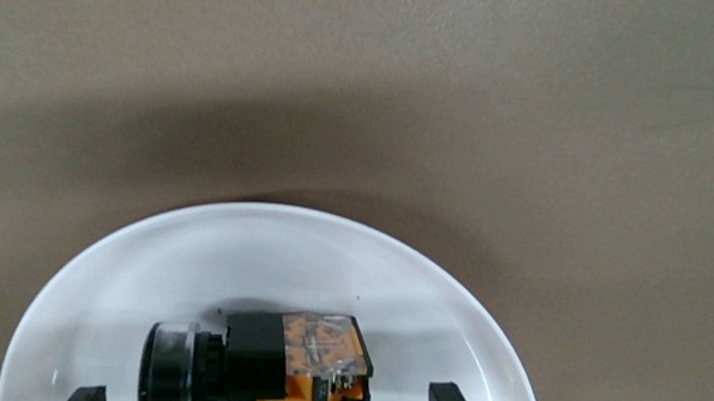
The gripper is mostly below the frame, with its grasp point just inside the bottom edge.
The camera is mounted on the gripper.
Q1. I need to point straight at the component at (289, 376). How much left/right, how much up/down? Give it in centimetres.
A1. right by 0.7 cm, then up by 0.9 cm

